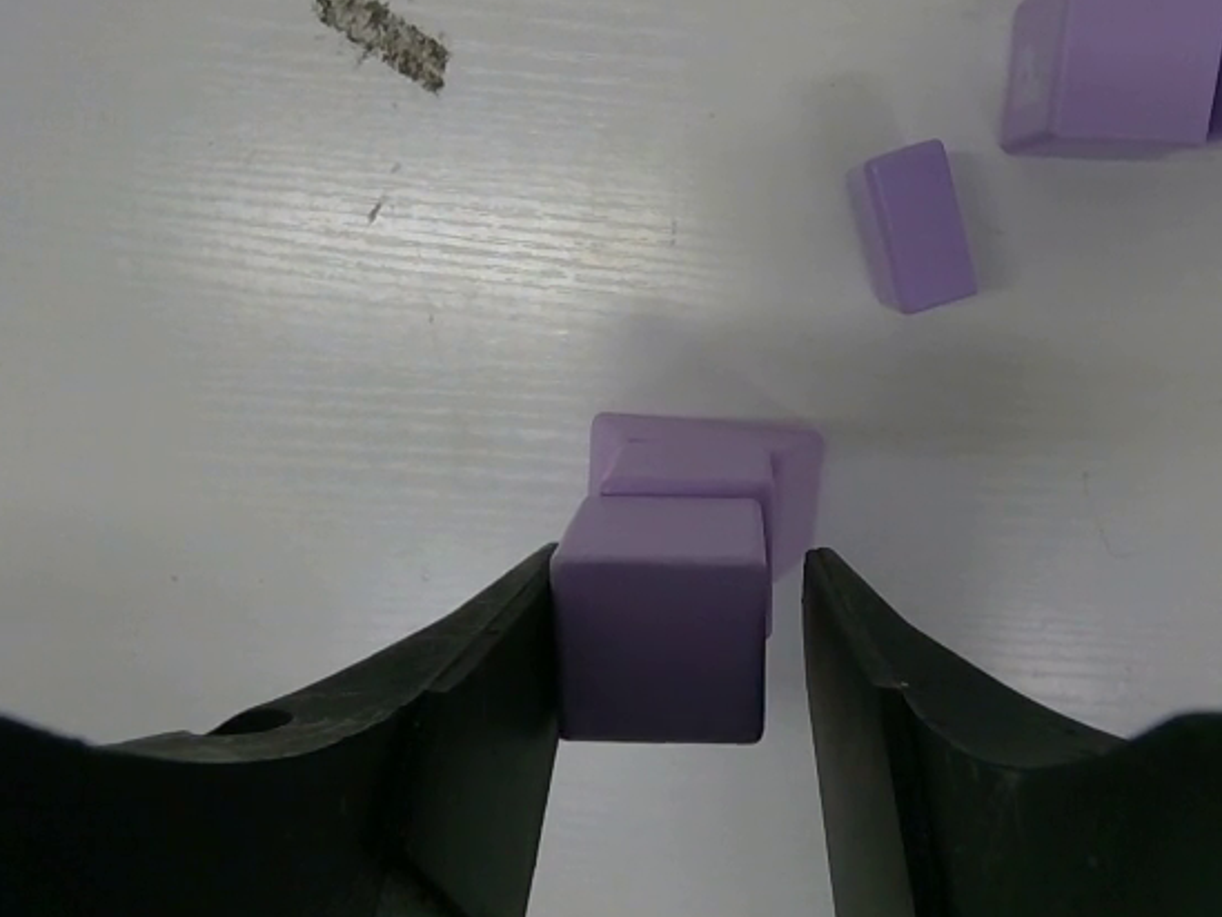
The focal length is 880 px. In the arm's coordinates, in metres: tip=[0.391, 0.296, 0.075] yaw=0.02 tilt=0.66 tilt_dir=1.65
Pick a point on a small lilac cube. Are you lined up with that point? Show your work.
Small lilac cube: at (902, 190)
Going straight down, the gripper lands at: (686, 568)
Offset right in the image ≈ 0.038 m
Offset up in the image ≈ 0.064 m
Image right, in the arm's axes = (cos(yaw), sin(yaw)) = (cos(0.02), sin(0.02)) = (1.000, 0.020)
Image up, in the arm's axes = (-sin(yaw), cos(yaw)) = (-0.020, 1.000)
Move = offset right · image right + offset up · image up = 0.038 · (1.000, 0.020) + 0.064 · (-0.020, 1.000) = (0.037, 0.065) m
Goal = tip + move = (0.391, 0.296) + (0.037, 0.065) = (0.428, 0.361) m
Length of the move = √(0.037² + 0.065²) = 0.075 m
Lined up (within 0.02 m)? 0.075 ≥ 0.02, so no
